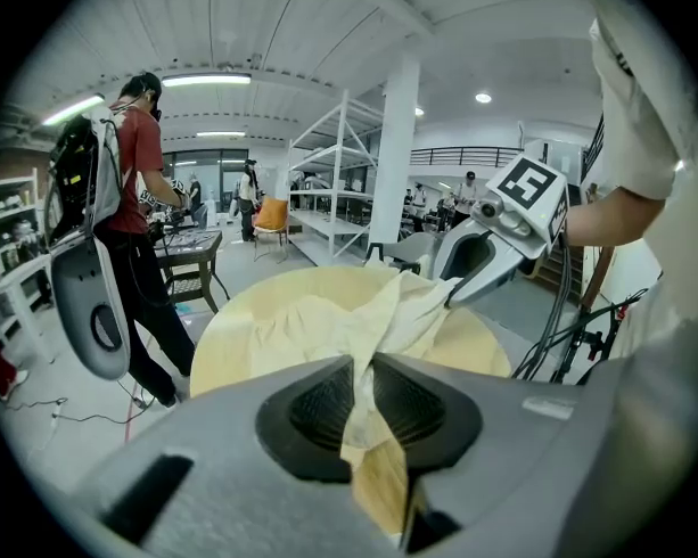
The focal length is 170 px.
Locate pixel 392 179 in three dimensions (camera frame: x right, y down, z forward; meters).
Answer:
(0.430, -1.006, 1.542)

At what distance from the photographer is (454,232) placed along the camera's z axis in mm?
206

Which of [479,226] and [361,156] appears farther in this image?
[361,156]

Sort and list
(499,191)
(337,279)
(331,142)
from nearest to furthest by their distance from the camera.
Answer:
(499,191), (337,279), (331,142)

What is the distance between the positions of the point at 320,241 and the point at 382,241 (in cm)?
155.2

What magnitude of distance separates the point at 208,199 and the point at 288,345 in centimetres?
619.9

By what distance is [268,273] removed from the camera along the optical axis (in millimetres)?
2098

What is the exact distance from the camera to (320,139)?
2159 mm

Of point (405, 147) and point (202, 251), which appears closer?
point (202, 251)

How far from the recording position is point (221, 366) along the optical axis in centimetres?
20.5

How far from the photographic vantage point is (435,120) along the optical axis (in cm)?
506.3

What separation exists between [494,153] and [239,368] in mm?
8215

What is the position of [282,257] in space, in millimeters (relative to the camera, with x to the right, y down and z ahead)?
(-1054, -331, 2640)

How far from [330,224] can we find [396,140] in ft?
3.592

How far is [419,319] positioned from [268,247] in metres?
3.338

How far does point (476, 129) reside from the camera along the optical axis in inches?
158.16

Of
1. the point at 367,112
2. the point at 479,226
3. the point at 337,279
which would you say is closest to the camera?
the point at 479,226

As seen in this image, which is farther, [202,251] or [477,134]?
[477,134]

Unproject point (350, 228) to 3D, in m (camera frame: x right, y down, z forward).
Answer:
(0.012, -0.624, 2.052)

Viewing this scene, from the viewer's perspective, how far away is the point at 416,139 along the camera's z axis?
20.858 feet

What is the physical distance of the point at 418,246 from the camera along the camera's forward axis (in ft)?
4.149

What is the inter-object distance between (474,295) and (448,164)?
28.073 ft

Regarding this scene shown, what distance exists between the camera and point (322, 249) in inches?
105.03
